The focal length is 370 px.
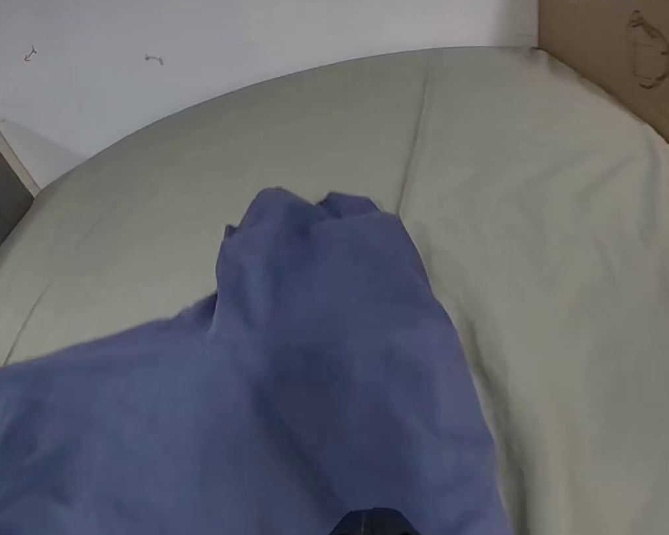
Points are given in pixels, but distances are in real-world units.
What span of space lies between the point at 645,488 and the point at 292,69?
99.5cm

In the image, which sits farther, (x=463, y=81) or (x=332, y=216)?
(x=463, y=81)

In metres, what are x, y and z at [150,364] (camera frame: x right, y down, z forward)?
(-0.149, 0.070, 0.271)

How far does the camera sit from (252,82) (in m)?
0.88

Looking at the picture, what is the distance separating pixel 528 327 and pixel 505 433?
0.08 metres

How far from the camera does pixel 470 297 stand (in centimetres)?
24.8

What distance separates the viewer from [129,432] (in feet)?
0.76

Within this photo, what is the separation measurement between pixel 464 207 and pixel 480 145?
12.9 centimetres

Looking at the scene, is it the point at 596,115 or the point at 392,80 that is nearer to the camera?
the point at 596,115

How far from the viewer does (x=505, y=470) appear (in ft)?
0.53

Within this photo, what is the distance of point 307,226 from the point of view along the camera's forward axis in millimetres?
317

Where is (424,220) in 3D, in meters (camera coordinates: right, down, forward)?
(0.077, -0.042, 0.318)

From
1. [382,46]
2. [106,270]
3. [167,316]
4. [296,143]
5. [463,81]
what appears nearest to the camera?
[167,316]

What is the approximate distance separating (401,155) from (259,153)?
0.20 meters

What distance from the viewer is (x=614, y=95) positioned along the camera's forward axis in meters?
0.50

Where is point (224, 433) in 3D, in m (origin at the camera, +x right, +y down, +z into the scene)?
(-0.069, 0.097, 0.205)

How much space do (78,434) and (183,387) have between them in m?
0.12

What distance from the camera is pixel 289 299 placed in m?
0.27

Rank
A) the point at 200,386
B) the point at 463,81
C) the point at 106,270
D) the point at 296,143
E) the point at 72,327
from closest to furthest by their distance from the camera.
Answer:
1. the point at 200,386
2. the point at 72,327
3. the point at 106,270
4. the point at 296,143
5. the point at 463,81

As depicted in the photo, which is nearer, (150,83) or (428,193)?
(428,193)

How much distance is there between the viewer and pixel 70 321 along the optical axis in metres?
0.37

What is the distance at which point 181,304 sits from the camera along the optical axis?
1.056ft

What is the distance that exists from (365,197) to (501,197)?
0.408 ft
